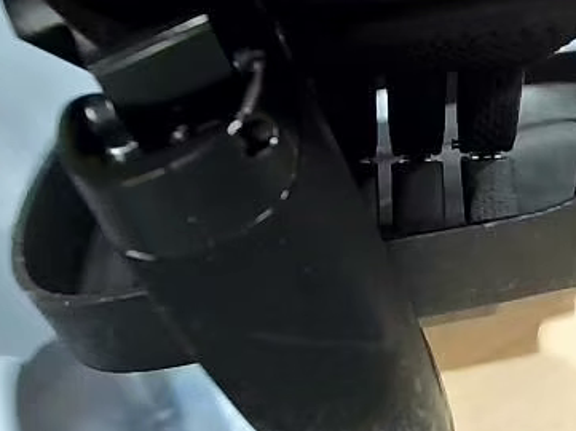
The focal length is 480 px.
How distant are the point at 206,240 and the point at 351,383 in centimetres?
3.5

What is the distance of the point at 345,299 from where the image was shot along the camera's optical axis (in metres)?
0.071

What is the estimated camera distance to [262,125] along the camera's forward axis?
0.186ft

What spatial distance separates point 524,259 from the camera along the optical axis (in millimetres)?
101

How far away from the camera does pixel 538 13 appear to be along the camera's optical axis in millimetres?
58

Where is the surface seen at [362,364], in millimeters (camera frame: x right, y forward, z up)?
(12, 77, -24)

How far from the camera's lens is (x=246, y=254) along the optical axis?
0.067m

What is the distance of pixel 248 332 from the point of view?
0.072 metres

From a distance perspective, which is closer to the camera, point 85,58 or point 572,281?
point 85,58

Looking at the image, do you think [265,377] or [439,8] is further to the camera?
[265,377]

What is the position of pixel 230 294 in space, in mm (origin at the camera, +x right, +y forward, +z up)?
(-7, 69, -11)

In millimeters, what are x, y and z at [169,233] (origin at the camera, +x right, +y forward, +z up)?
(-14, 63, -2)

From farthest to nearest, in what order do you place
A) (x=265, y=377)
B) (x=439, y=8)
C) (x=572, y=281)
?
(x=572, y=281) > (x=265, y=377) > (x=439, y=8)

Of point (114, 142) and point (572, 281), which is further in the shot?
point (572, 281)

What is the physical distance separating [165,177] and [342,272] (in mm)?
27

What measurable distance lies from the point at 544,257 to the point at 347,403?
0.058m

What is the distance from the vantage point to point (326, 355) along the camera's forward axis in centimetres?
7.6

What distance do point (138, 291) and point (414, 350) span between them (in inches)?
3.01

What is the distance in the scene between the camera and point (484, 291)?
10.2cm

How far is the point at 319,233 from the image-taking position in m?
0.066

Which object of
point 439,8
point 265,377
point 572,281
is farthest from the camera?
point 572,281
